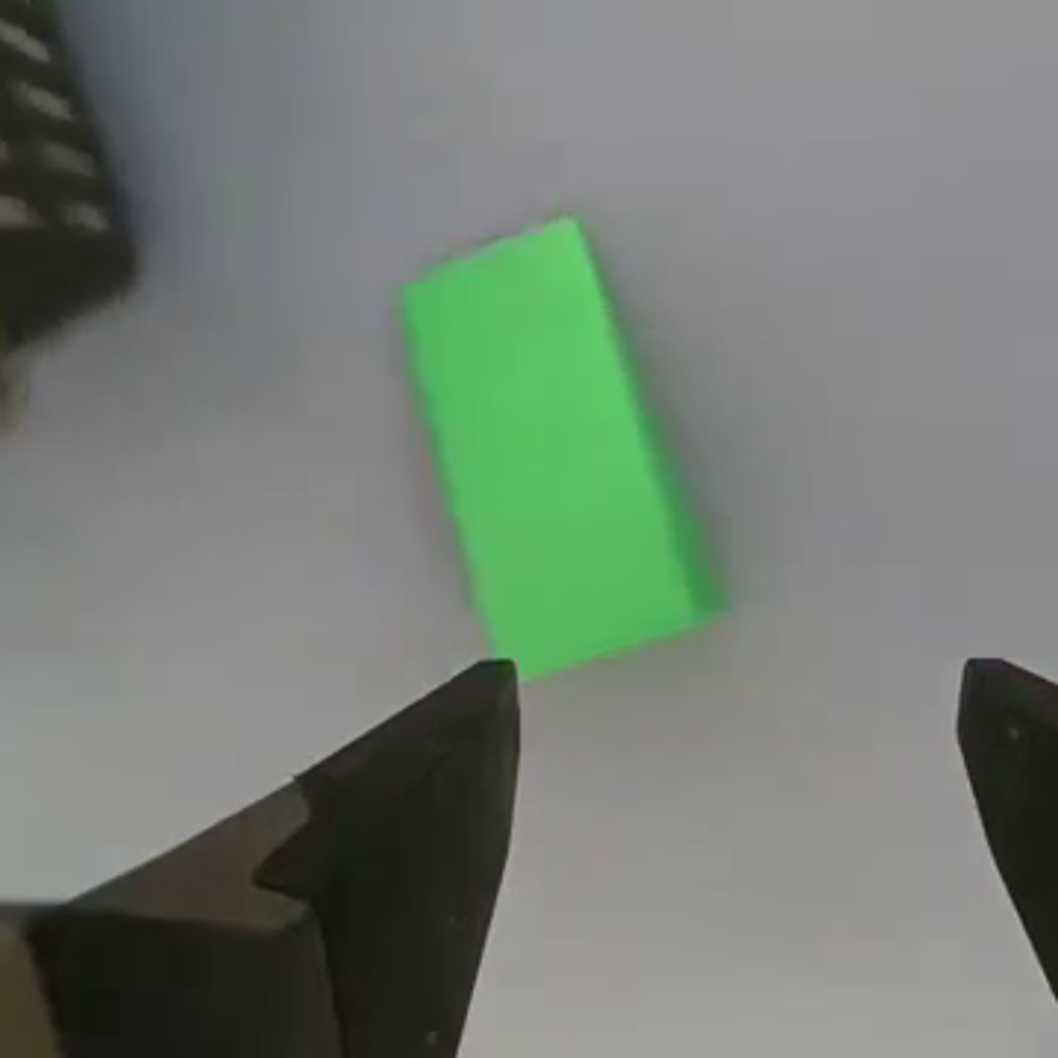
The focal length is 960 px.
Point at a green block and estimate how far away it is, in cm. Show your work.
Position in the image: (589, 571)
Opposite edges: (473, 258), (616, 650)
Span in pixels = sqrt((616 - 473)**2 + (650 - 258)**2) = 417 px
Real span ~ 6.4 cm
Distance from the camera = focal length * real span / span in pixels = 960 * 6.4 / 417 = 14.7 cm
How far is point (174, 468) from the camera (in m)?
0.169
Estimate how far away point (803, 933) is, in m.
0.196
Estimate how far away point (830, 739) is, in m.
0.180
